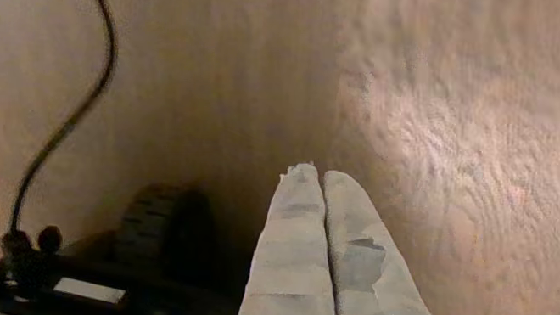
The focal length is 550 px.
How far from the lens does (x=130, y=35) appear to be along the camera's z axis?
23.18 inches

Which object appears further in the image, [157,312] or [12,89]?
[12,89]

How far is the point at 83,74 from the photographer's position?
0.64 m

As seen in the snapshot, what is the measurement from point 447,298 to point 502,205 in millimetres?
145

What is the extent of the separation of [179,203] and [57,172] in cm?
23.2

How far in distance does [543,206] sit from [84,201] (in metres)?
0.57

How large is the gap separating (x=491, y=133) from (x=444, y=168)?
5.7 centimetres

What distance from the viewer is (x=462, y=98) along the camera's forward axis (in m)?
0.51

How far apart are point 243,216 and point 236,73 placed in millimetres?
187

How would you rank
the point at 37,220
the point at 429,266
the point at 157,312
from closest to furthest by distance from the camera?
the point at 157,312
the point at 429,266
the point at 37,220

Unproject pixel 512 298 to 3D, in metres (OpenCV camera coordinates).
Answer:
(0.260, 0.158, 0.600)

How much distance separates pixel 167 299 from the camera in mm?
488

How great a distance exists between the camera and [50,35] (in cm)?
62.3

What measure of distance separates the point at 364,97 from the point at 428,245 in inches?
7.36

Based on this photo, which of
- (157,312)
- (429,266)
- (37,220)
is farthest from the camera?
(37,220)

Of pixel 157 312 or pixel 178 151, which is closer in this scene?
pixel 157 312

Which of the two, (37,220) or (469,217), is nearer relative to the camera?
(469,217)

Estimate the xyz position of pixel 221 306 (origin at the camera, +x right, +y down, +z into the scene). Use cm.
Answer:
(-5.3, 13.5, 48.3)

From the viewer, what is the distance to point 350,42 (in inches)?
20.32

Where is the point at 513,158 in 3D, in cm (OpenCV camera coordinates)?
(22.0, 0.2, 52.1)

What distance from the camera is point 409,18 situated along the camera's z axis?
0.49 m

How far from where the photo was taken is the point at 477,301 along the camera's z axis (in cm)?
61.8

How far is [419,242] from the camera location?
0.60 m
